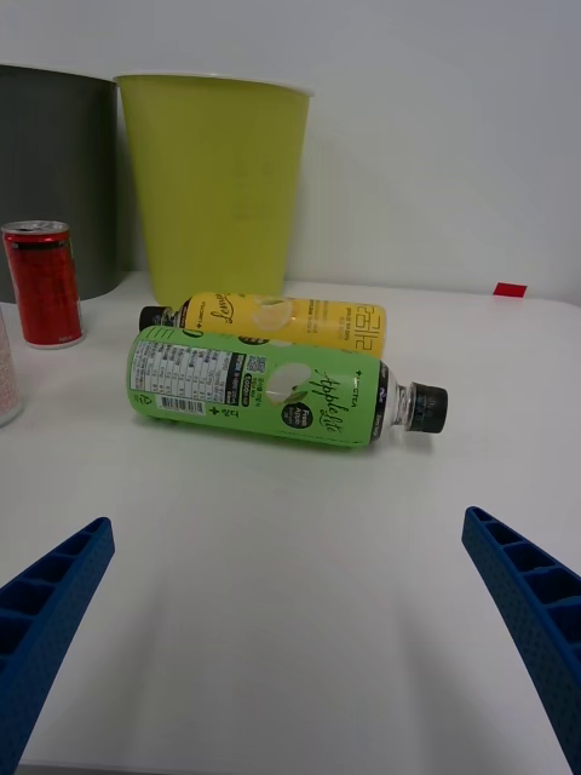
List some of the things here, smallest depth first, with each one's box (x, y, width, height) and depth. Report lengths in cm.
- green bottle: [127, 326, 321, 121], 29.1 cm
- yellow bottle: [139, 293, 246, 64], 37.8 cm
- red soda can: [1, 220, 81, 129], 38.7 cm
- yellow-green trash bin: [115, 74, 195, 232], 44.7 cm
- dark gray trash bin: [0, 64, 120, 238], 45.7 cm
- red tape piece: [494, 282, 34, 16], 69.1 cm

